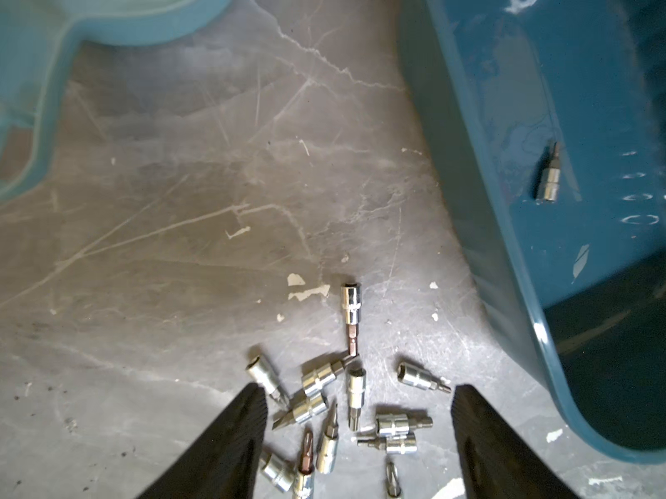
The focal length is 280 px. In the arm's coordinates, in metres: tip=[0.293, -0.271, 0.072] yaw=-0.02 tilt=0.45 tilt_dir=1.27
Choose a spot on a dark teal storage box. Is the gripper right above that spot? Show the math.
Dark teal storage box: pixel (612, 276)
Spot straight below the gripper: (339, 329)
Error right in the picture ≈ 0.176 m
Error up in the picture ≈ 0.026 m
Picture right, in the arm's axes = (cos(yaw), sin(yaw)) = (cos(-0.02), sin(-0.02)) = (1.000, -0.020)
Picture up, in the arm's axes = (-sin(yaw), cos(yaw)) = (0.020, 1.000)
Move = error right * picture right + error up * picture up = 0.176 * (1.000, -0.020) + 0.026 * (0.020, 1.000) = (0.177, 0.022) m
Target = tip + move = (0.293, -0.271) + (0.177, 0.022) = (0.470, -0.249) m
Distance to move = sqrt(0.177^2 + 0.022^2) = 0.178 m
Lined up (within 0.02 m)? 0.178 >= 0.02, so no
